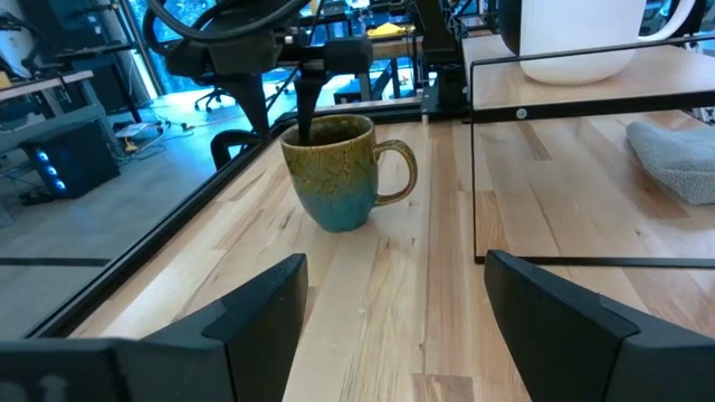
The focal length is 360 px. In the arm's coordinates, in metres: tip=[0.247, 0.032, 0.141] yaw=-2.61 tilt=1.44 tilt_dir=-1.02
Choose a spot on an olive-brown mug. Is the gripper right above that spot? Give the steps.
Olive-brown mug: at (334, 178)
Spot straight below the gripper: below the image
Gap right in the image ≈ -0.049 m
Gap up in the image ≈ 0.254 m
Image right, in the arm's axes = (cos(yaw), sin(yaw)) = (cos(-2.61), sin(-2.61)) = (-0.862, -0.507)
Image up, in the arm's axes = (-sin(yaw), cos(yaw)) = (0.507, -0.862)
Move = gap right · image right + gap up · image up = -0.049 · (-0.862, -0.507) + 0.254 · (0.507, -0.862) = (0.171, -0.194) m
Target = tip + move = (0.247, 0.032) + (0.171, -0.194) = (0.418, -0.162) m
Distance to move = √(0.171² + (-0.194)²) = 0.259 m
Lined up (within 0.02 m)? 0.259 ≥ 0.02, so no
